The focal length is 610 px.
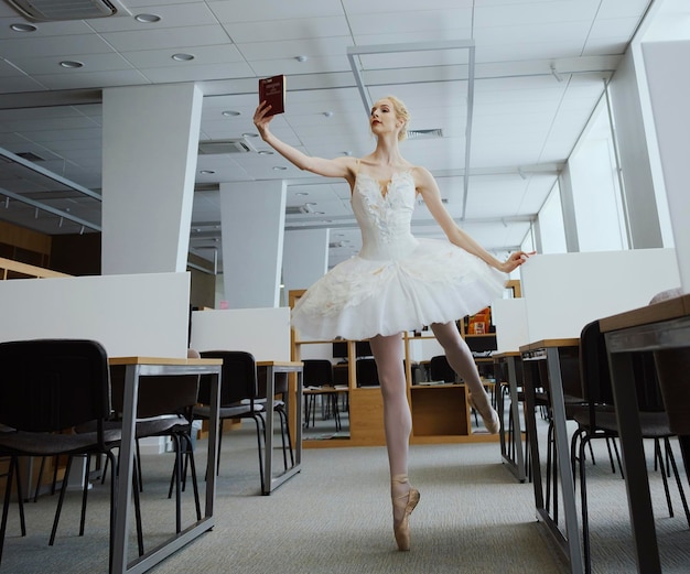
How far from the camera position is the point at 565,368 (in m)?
2.68

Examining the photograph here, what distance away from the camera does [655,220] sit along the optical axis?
565 cm

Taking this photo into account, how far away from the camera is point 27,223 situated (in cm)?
1153

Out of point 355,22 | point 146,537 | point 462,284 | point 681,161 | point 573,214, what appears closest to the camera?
point 681,161

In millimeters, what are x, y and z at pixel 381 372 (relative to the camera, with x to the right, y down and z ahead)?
(131, 306, 2158)

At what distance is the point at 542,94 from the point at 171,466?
560cm

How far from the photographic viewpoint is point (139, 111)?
6.36 metres

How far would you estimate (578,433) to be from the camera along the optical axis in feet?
6.67

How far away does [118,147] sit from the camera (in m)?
6.25

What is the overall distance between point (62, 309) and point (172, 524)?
123 cm

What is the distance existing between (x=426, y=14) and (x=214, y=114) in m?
2.94

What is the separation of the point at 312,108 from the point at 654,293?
4.87m

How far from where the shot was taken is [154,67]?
6.06 m

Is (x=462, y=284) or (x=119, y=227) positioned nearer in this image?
(x=462, y=284)

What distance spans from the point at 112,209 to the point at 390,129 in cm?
461

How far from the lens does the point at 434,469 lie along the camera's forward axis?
13.2ft

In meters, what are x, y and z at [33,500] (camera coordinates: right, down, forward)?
(-1.70, 1.16, 3.30)

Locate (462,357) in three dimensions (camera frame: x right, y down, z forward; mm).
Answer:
(430, 258, 2219)

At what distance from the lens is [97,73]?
6148mm

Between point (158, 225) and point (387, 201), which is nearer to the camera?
point (387, 201)

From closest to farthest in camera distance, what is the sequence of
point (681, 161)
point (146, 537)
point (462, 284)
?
point (681, 161)
point (462, 284)
point (146, 537)

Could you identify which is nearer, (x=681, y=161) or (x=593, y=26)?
(x=681, y=161)

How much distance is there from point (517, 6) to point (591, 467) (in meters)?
3.84
